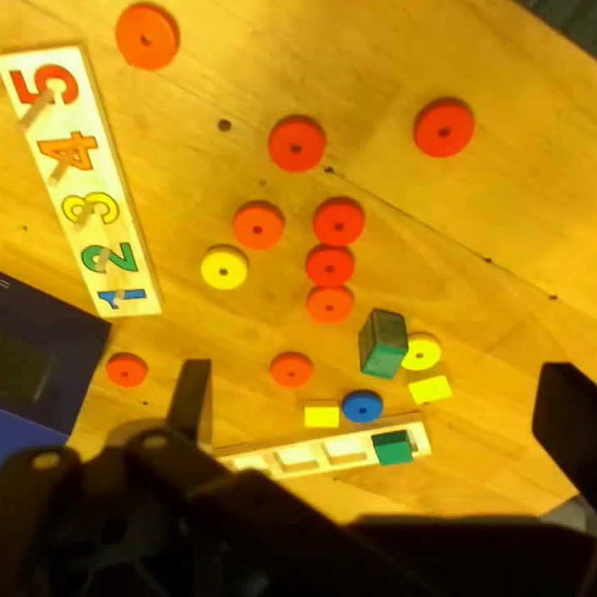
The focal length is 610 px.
> Work out how far the yellow block at 431,388 is from the wooden board at 66,131.
Options: 7.9 inches | 25.5 inches | 14.2 inches
14.2 inches
> Quick question, how long is the wooden board at 66,131?
Options: 8.4 inches | 16.8 inches
8.4 inches
> Please estimate how far the green block at 390,442 lies from the yellow disc at 225,264.
Options: 20.9 inches | 99.1 inches | 45.5 inches | 9.6 inches
9.6 inches
> Tell me the width of the yellow disc at 225,264 in the real world.
Options: 5.3 inches | 2.8 inches | 10.1 inches | 1.5 inches
1.5 inches
> Given the wooden board at 66,131 and the yellow block at 431,388, return the one closer to the camera.
Options: the wooden board | the yellow block
the wooden board
> If you measured from the camera, would the yellow disc at 225,264 or the green block at 390,442 be closer?
Options: the green block | the yellow disc
the yellow disc
